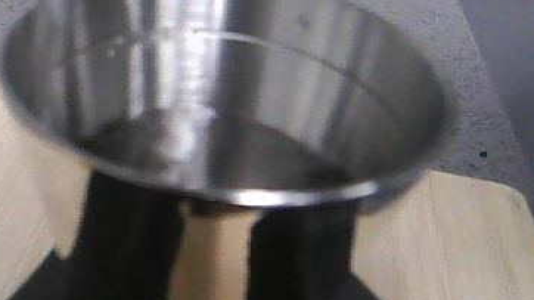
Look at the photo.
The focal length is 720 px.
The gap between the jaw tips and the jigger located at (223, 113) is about 2.6 centimeters.
